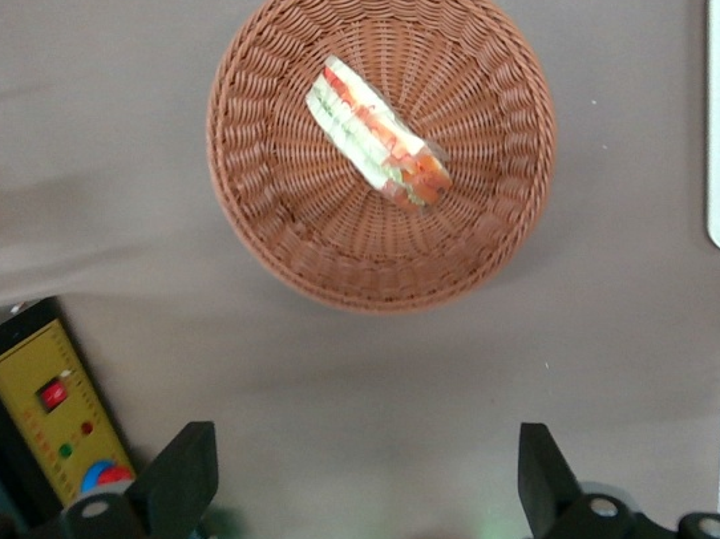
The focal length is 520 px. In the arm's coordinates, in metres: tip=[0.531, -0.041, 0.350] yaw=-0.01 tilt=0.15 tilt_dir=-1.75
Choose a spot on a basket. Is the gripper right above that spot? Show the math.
Basket: at (449, 60)
Spot straight below the gripper: (403, 208)
Gap right in the image ≈ 0.042 m
Gap up in the image ≈ 0.130 m
Image right, in the arm's axes = (cos(yaw), sin(yaw)) = (cos(-0.01), sin(-0.01)) = (1.000, -0.010)
Image up, in the arm's axes = (-sin(yaw), cos(yaw)) = (0.010, 1.000)
Move = gap right × image right + gap up × image up = 0.042 × (1.000, -0.010) + 0.130 × (0.010, 1.000) = (0.043, 0.130) m
New position = tip + move = (0.531, -0.041) + (0.043, 0.130) = (0.574, 0.089) m
Distance to move = √(0.043² + 0.130²) = 0.137 m
Lined up (within 0.02 m)? 0.137 ≥ 0.02, so no
